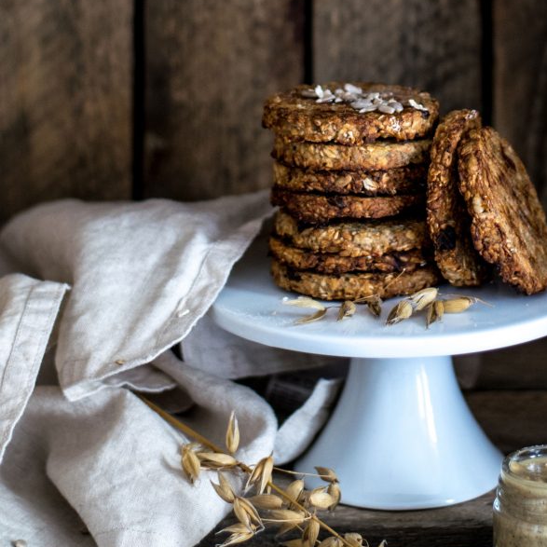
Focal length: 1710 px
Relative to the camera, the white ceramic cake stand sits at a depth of 78 centimeters.
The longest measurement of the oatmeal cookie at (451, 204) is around 8 centimeters.
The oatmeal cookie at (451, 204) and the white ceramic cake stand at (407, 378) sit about 9 centimeters from each other.
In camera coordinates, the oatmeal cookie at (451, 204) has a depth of 75 centimeters.
